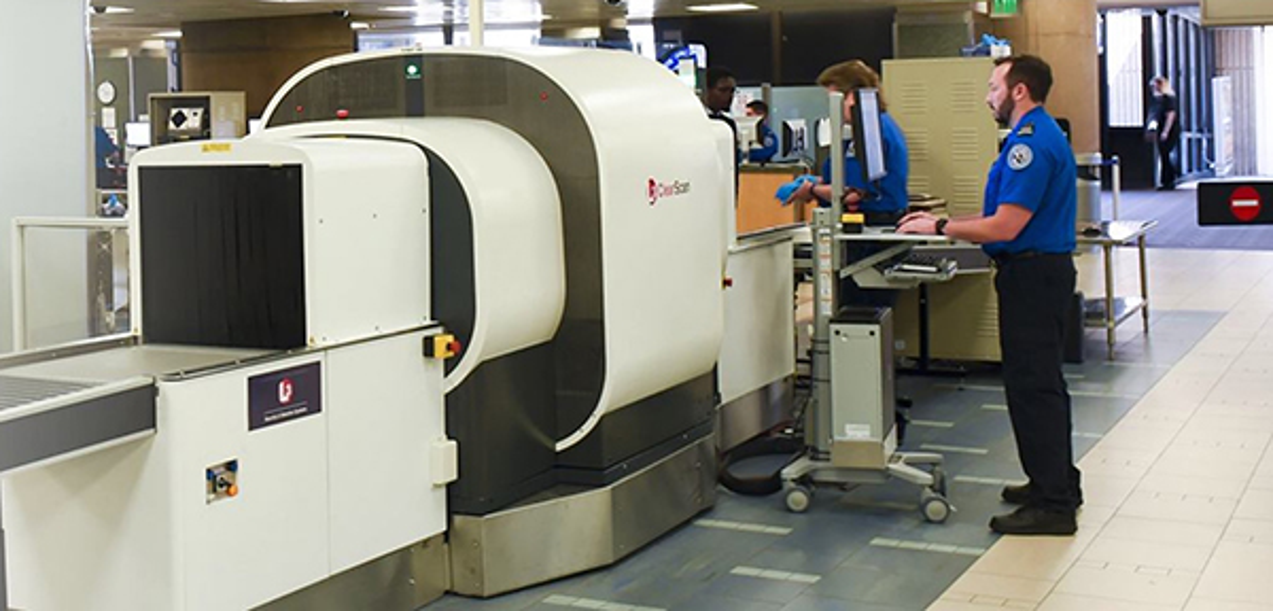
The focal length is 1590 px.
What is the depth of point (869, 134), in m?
5.984
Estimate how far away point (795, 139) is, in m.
11.250
